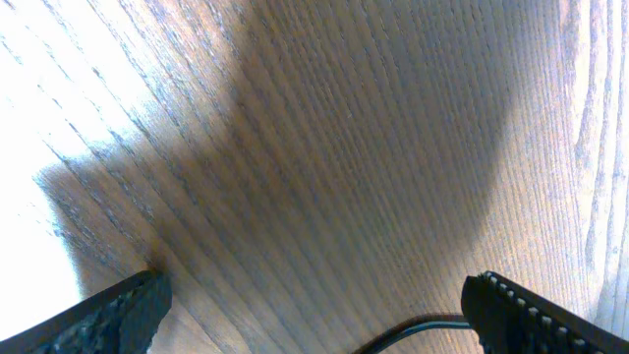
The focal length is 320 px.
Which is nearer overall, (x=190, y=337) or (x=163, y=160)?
(x=163, y=160)

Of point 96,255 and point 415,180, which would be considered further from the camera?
point 415,180

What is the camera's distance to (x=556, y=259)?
18.8 centimetres

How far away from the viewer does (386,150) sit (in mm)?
117

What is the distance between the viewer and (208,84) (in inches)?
3.42

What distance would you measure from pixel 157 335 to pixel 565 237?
0.21m

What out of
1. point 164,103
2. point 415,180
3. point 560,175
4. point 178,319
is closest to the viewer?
point 164,103

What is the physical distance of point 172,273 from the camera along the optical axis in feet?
0.33

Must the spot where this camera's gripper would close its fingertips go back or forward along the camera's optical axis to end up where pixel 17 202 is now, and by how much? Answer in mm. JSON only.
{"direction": "back", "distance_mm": 17}

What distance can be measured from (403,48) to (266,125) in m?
0.05

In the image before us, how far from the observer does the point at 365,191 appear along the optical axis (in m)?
0.12

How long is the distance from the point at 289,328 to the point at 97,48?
0.11 metres

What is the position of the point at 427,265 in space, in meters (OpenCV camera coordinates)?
(0.050, 0.040, 0.144)

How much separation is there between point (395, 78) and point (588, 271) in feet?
0.68

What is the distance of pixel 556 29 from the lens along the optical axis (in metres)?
0.13

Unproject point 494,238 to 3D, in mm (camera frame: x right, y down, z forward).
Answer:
(89, 30, 158)

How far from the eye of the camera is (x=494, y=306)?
0.08 m

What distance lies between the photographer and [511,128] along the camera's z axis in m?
0.14

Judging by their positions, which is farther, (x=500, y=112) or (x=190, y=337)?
(x=500, y=112)

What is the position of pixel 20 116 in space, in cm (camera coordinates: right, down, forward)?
(-6.9, -1.4, 7.4)

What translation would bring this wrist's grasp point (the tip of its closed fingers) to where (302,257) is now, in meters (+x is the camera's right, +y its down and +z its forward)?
(-0.004, -0.005, 0.021)

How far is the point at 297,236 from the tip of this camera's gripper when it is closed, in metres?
0.02

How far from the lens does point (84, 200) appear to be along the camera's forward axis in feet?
0.28

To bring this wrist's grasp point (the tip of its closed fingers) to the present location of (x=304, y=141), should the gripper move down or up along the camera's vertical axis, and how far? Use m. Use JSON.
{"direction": "up", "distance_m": 0.045}

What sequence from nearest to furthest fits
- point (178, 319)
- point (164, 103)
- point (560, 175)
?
point (164, 103)
point (178, 319)
point (560, 175)
